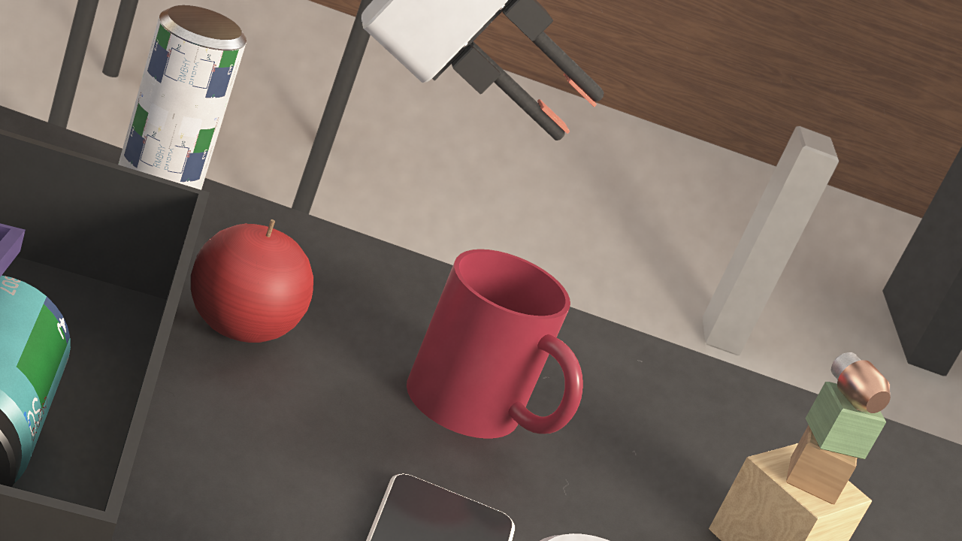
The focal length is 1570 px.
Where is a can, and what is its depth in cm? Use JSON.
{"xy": [183, 95], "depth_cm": 92.9}
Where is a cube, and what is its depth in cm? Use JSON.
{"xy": [842, 424], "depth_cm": 84.9}
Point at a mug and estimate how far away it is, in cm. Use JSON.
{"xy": [494, 348], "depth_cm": 87.5}
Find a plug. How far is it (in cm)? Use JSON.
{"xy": [860, 383], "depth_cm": 83.8}
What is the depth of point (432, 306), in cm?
101.9
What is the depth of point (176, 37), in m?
0.915
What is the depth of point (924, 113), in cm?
341.1
